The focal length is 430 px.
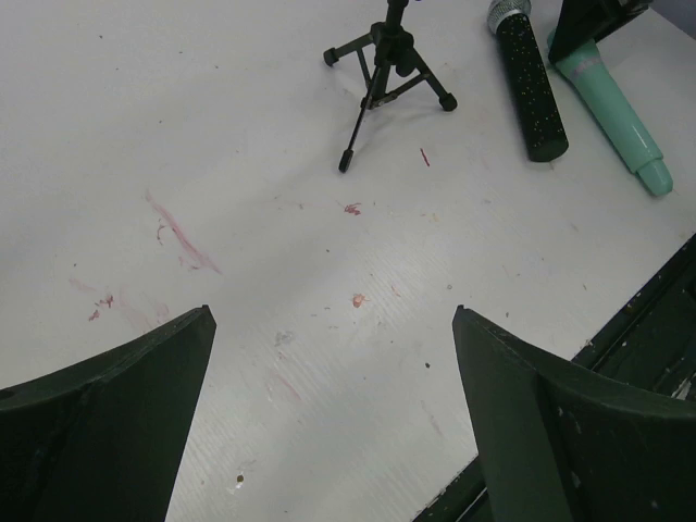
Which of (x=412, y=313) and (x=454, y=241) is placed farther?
(x=454, y=241)

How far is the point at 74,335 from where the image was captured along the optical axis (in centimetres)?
33.9

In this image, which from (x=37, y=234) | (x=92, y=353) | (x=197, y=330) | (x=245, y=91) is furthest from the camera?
(x=245, y=91)

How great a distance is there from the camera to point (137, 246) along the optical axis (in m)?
0.375

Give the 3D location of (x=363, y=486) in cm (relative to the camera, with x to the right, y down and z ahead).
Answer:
(1.0, 16.6, 31.9)

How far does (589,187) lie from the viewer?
0.457m

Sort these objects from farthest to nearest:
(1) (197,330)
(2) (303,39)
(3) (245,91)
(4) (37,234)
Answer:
1. (2) (303,39)
2. (3) (245,91)
3. (4) (37,234)
4. (1) (197,330)

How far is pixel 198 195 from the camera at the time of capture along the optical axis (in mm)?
402

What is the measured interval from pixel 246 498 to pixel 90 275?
0.223 meters

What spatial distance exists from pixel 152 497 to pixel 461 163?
41.9cm

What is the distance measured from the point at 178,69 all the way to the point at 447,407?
0.441m

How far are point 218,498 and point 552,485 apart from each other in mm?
292

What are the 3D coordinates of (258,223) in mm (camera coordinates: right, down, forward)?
(-86, -40, 397)

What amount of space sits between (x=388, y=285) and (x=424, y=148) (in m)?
0.165

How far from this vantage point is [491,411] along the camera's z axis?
0.112 meters

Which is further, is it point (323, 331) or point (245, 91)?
point (245, 91)

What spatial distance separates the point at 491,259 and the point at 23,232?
424mm

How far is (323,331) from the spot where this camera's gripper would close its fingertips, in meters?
0.218

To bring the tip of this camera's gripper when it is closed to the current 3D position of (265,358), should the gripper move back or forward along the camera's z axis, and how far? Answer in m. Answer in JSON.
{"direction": "forward", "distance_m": 0.200}

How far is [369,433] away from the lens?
1.097 ft

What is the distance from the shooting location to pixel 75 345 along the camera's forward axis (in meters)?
0.336

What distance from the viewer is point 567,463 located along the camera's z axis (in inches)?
2.90

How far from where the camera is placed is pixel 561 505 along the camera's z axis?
7.6 centimetres

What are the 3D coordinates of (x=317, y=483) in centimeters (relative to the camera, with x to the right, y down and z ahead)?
(-2.5, 16.2, 31.6)

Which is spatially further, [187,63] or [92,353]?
[187,63]

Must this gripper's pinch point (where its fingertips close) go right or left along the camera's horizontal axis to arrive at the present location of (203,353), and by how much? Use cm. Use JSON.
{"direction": "left", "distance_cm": 4.3}

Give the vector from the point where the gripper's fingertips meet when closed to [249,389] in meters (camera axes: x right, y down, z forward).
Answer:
(-0.074, 0.080, 0.188)
